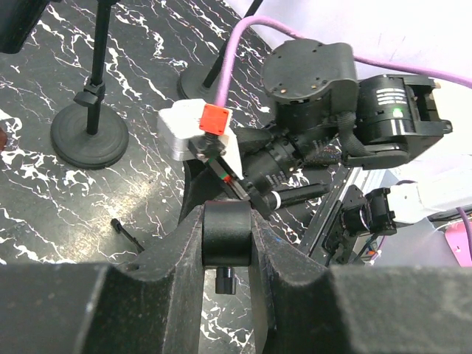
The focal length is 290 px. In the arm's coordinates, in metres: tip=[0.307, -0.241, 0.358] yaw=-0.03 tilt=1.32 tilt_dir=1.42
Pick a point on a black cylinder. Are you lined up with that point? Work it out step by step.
Black cylinder: at (226, 241)
Going straight down, the gripper lands at: (226, 214)
Gap right in the picture: about -0.009 m
Gap up in the picture: about -0.018 m
Picture right, in the arm's axes = (cos(yaw), sin(yaw)) = (cos(-0.03), sin(-0.03)) = (1.000, -0.030)
Picture up, in the arm's axes = (-sin(yaw), cos(yaw)) = (0.030, 1.000)
Move = gap right * picture right + gap up * picture up = -0.009 * (1.000, -0.030) + (-0.018) * (0.030, 1.000) = (-0.010, -0.018) m
Goal = tip + move = (0.307, -0.241) + (-0.010, -0.018) = (0.297, -0.259) m
Distance to move = sqrt((-0.010)^2 + (-0.018)^2) = 0.021 m
Lined up (within 0.02 m)? 0.021 >= 0.02, so no
